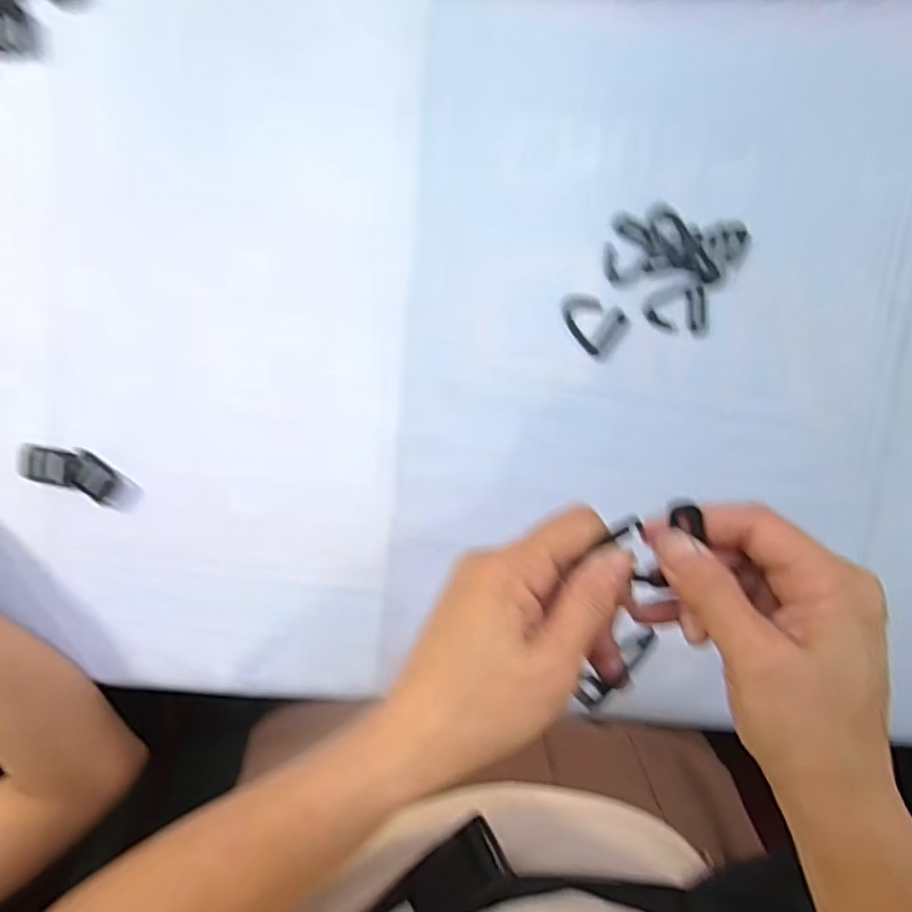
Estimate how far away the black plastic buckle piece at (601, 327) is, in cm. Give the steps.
Edges: (562, 301), (619, 344)
Physical size ~ 5.0 cm
Apparent size = sqrt((619 - 562)**2 + (344 - 301)**2) = 71 px
Focal length ~ 650 px
Depth = focal length * physical size / apparent size = 650 * 5.0 / 71 = 45.8 cm
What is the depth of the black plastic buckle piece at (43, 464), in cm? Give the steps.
Edges: (19, 464), (74, 474)
Physical size ~ 3.9 cm
Apparent size = sqrt((74 - 19)**2 + (474 - 464)**2) = 56 px
Depth = focal length * physical size / apparent size = 650 * 3.9 / 56 = 45.3 cm
